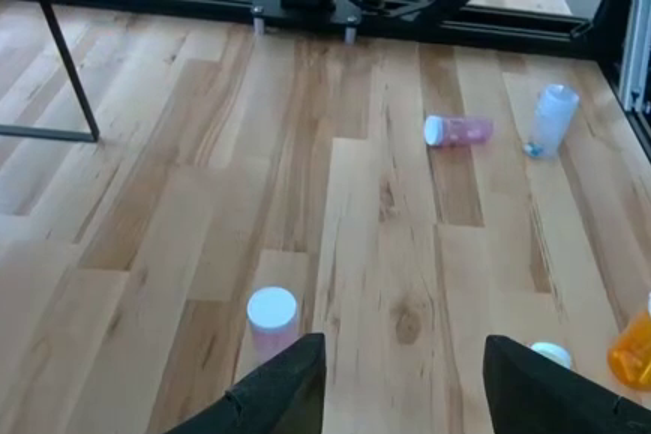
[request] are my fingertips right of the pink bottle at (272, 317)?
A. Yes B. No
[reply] A.
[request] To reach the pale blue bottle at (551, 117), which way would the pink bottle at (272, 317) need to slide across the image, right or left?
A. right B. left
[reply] A.
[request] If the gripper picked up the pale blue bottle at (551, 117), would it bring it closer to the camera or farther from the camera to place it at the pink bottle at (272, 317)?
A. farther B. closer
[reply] B.
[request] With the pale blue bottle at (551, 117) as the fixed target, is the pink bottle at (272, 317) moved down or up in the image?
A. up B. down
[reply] A.
